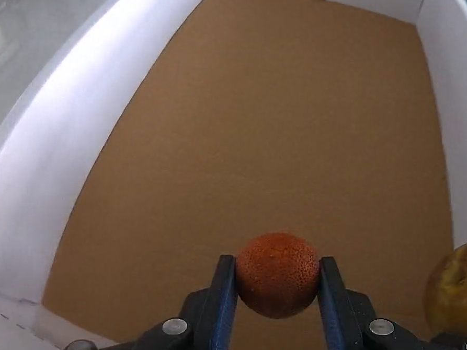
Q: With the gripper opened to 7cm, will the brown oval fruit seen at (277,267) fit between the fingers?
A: Yes.
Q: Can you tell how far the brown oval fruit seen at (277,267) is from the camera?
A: Around 108mm.
